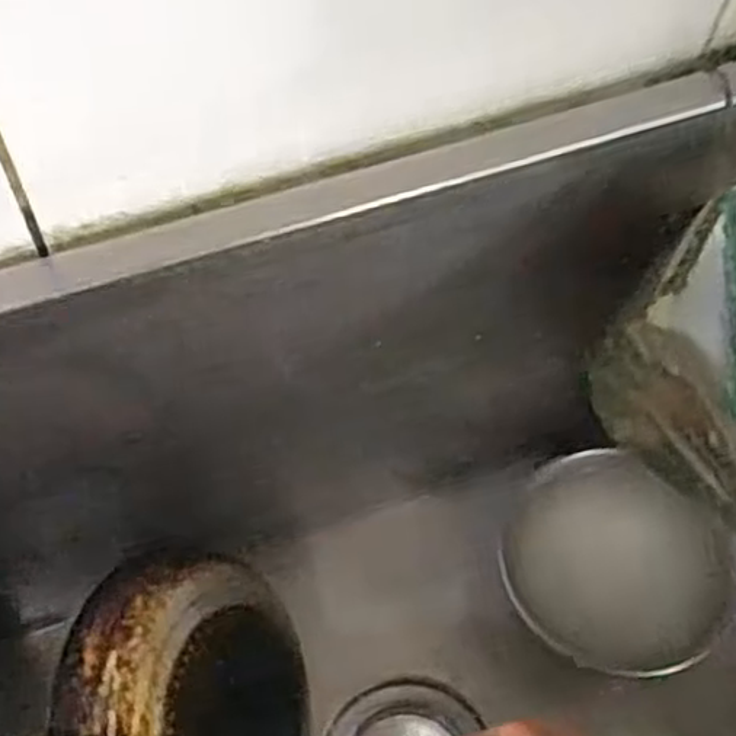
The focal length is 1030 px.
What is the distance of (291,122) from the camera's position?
16.02 inches

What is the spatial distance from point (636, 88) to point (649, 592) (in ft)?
1.15

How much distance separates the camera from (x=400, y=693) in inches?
25.96

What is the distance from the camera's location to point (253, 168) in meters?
0.42

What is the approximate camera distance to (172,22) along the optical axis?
0.35m

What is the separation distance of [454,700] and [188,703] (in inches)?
7.34

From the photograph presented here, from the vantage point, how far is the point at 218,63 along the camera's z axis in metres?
0.37

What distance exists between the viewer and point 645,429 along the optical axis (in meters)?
0.52

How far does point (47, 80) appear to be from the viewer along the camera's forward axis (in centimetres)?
34.5

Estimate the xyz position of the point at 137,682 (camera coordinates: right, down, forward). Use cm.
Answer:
(-11.3, 15.5, 48.9)

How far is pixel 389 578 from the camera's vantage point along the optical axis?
2.343ft

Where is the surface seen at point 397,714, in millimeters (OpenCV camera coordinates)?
(21, 238, 680)

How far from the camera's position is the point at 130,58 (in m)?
0.35

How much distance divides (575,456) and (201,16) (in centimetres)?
40.5

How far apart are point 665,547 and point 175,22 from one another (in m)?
0.47

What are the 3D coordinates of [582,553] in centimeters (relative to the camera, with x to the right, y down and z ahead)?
(14.6, 12.7, 69.0)
